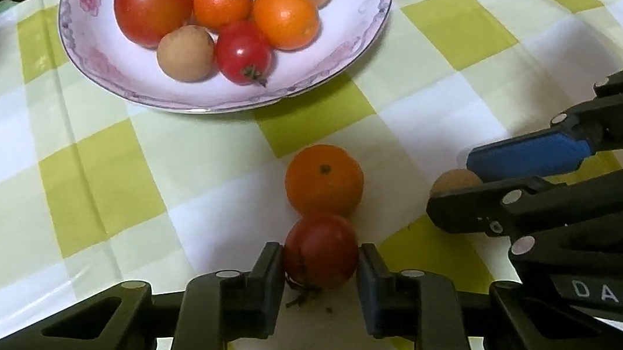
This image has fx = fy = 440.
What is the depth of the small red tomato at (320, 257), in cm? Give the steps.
True size ≈ 2.8 cm
Endpoints: (320, 213), (320, 289)
Size in the image = 289 − 213 = 76 px
Distance from the camera = focal length × true size / size in the image = 440 × 2.8 / 76 = 16.2 cm
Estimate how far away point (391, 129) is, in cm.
21.9
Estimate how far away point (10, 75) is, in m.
0.215
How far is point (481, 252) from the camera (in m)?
0.191
